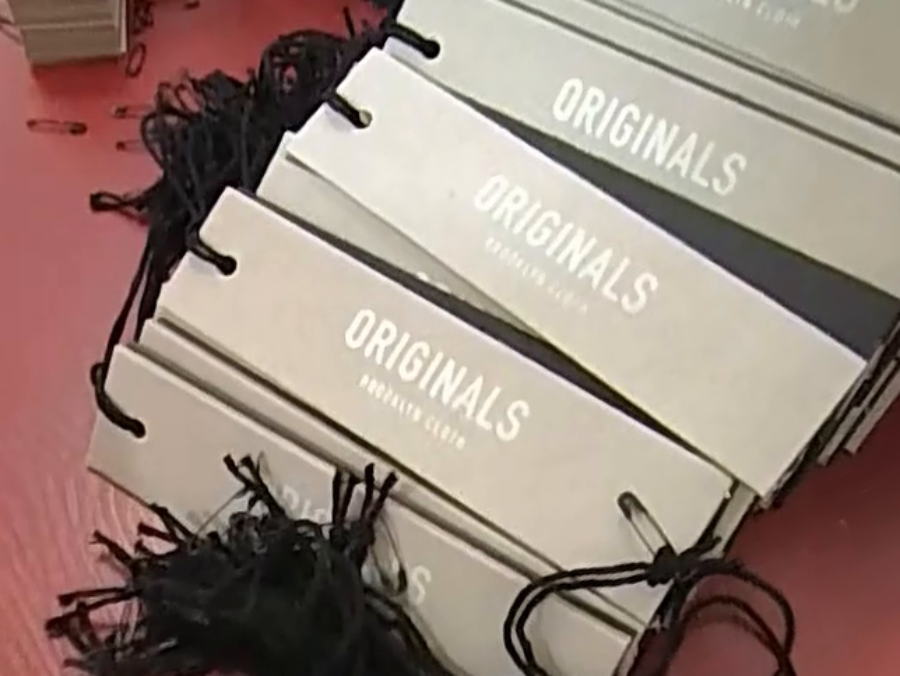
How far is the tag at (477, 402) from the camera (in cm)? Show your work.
Edges: (186, 255), (690, 547)
Physical size: about 12.0 cm
Size in the image = sqrt((690 - 186)^2 + (547 - 255)^2) = 582 px
Focal length: about 920 px
Depth = focal length * physical size / size in the image = 920 * 12.0 / 582 = 19.0 cm
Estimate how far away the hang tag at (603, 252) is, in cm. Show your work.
Edges: (339, 84), (819, 428)
Physical size: about 12.2 cm
Size in the image = sqrt((819 - 339)^2 + (428 - 84)^2) = 591 px
Depth = focal length * physical size / size in the image = 920 * 12.2 / 591 = 19.0 cm
